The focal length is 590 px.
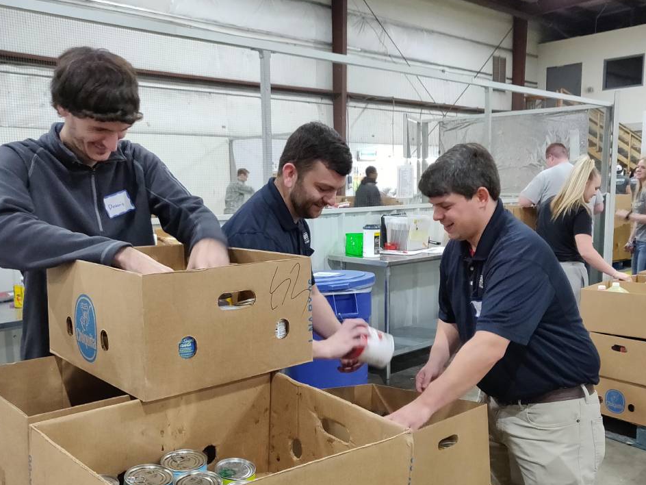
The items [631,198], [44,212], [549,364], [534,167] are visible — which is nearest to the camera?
[44,212]

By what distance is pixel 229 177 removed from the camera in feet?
15.1

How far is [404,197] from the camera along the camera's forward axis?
4897 mm

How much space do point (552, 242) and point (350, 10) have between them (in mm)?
6081

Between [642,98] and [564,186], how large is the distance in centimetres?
873

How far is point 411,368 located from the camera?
14.3ft

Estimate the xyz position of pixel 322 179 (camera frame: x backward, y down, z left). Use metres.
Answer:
(-1.60, -0.17, 0.00)

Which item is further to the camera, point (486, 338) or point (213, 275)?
point (486, 338)

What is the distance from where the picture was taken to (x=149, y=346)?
950mm

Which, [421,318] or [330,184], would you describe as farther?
[421,318]

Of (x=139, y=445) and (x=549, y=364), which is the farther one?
(x=549, y=364)

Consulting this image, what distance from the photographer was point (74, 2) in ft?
19.8

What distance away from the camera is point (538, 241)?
59.5 inches

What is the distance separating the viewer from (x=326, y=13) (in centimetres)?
830

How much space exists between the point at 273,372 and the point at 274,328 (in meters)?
0.17

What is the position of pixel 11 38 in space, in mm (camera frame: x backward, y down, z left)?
(-4925, -1649, 2525)

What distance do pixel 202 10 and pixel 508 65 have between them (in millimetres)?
6429

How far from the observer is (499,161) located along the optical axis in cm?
587

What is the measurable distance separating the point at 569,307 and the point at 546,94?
3.37 metres

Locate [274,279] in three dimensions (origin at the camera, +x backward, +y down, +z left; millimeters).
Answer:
(-1105, 70, 91)

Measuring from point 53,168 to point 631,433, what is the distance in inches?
126

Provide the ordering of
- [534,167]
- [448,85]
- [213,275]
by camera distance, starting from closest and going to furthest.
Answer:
[213,275] → [534,167] → [448,85]

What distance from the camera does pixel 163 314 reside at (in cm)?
96
